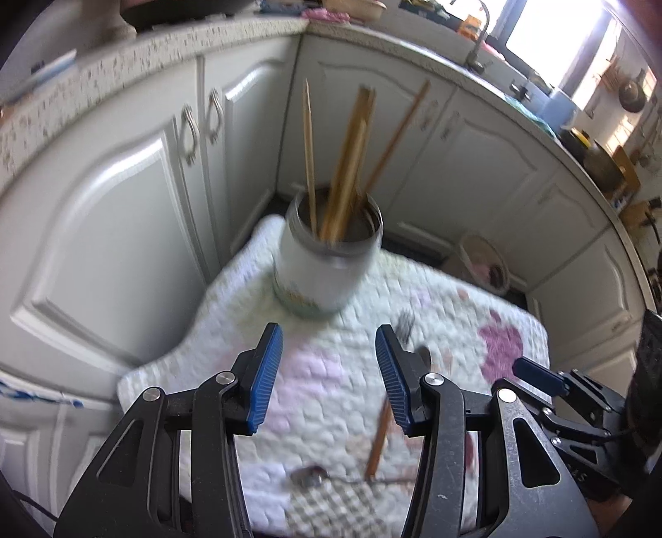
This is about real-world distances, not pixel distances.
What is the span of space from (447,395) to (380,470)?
0.24 m

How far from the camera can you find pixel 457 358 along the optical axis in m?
0.31

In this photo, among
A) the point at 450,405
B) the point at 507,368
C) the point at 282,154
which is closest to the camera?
the point at 450,405

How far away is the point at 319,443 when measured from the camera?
224 millimetres

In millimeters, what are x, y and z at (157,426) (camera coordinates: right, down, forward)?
(-55, 50, 57)

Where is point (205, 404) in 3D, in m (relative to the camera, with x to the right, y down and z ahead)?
(-0.038, 0.042, 0.065)

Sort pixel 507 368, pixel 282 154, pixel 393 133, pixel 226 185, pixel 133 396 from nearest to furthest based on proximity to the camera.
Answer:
pixel 133 396 < pixel 507 368 < pixel 226 185 < pixel 393 133 < pixel 282 154

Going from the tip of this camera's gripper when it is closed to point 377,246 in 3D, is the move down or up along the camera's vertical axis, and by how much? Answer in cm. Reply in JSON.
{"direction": "up", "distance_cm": 5.7}

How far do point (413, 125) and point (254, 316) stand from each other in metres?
0.70

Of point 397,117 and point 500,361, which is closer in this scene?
point 500,361

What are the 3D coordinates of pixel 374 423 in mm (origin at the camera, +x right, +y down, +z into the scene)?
(53, 172, 247)

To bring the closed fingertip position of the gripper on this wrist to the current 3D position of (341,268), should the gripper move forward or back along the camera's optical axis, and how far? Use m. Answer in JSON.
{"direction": "forward", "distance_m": 0.089}

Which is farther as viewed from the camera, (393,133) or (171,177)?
(393,133)

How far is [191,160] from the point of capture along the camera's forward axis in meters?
0.35

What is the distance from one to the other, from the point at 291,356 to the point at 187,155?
13.56 inches

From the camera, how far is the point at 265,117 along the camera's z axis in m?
0.58

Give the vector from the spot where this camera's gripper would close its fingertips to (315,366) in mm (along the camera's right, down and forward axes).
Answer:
(-13, 71, 139)

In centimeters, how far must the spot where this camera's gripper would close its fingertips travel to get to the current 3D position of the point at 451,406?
7.9

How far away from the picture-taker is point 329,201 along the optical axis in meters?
0.24

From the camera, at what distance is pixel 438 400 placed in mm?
64

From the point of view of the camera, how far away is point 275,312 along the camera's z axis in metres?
0.29

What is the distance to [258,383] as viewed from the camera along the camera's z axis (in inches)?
3.34

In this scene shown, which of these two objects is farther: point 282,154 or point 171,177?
point 282,154

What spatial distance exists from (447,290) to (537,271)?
103.0cm

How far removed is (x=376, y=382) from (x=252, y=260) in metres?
0.22

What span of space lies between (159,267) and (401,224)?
2.882 ft

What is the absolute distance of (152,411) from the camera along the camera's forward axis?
6.3 cm
